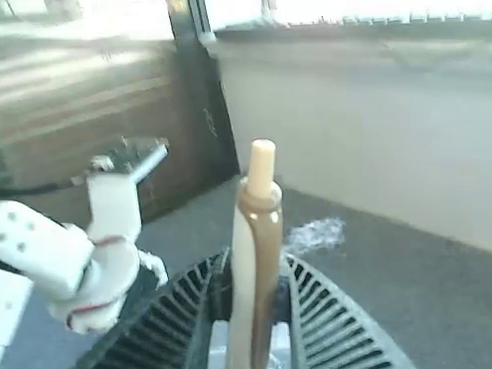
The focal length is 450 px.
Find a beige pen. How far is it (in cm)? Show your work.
Location: (256, 244)
Edge pixels: (233, 275), (276, 279)
Size in the image = sqrt((276 - 233)^2 + (279 - 275)^2) = 43 px
Actual size ≈ 1.1 cm
Distance = focal length * actual size / size in the image = 450 * 1.1 / 43 = 11.5 cm
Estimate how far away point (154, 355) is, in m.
0.087
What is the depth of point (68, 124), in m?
0.675
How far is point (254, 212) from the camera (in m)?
0.105
